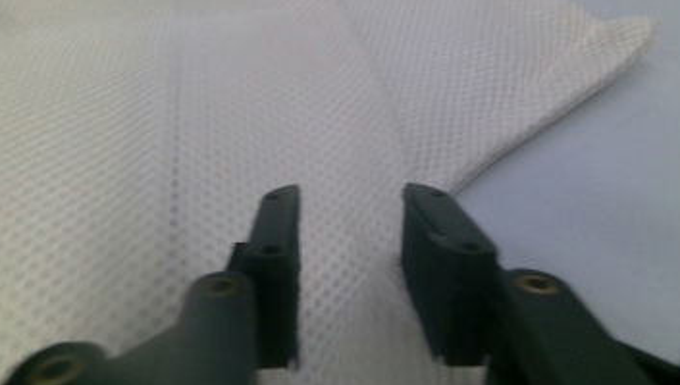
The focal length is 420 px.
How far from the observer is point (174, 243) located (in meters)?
0.123

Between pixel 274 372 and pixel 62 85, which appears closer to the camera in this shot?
pixel 274 372

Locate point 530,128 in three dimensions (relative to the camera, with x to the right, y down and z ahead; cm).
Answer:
(7.5, -2.5, 16.9)

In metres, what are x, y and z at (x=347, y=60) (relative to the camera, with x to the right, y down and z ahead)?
(0.003, -0.060, 0.192)

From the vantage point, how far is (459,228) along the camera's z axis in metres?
0.083

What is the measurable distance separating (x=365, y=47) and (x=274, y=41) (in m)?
0.043

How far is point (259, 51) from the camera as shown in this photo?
7.60 inches

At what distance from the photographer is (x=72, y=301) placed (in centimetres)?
10.2

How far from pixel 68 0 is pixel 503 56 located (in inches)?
8.59

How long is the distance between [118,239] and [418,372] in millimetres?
91

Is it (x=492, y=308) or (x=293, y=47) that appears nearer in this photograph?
(x=492, y=308)

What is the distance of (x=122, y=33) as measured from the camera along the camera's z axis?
0.197m

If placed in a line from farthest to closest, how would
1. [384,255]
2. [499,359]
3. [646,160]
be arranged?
[646,160]
[384,255]
[499,359]

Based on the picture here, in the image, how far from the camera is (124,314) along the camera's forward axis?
0.102 metres

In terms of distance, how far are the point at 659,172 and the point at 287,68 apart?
0.154 m

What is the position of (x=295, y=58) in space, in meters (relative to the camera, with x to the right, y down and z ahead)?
(-0.021, -0.061, 0.191)

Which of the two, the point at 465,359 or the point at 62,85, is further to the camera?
the point at 62,85

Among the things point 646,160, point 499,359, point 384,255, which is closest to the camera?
point 499,359

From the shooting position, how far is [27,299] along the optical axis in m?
0.100

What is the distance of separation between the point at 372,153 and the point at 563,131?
83 mm

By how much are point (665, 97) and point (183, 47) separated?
215 millimetres

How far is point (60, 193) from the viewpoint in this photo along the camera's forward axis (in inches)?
5.13

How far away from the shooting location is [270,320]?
7.7 centimetres
